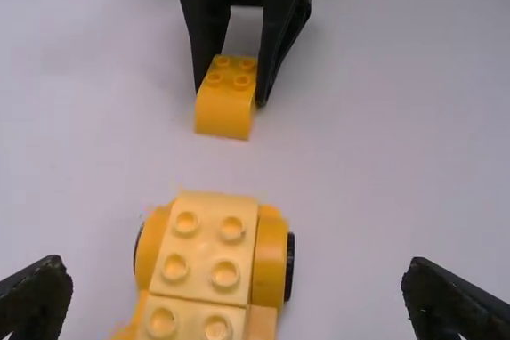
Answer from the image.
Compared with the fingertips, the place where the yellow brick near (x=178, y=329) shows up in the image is lower.
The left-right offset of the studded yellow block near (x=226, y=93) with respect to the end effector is 0.004 m to the left.
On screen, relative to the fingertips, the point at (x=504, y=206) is higher.
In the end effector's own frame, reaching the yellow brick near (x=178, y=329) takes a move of 0.017 m to the left, 0.020 m down and 0.001 m back.
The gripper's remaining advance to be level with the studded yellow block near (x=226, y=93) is 0.118 m.
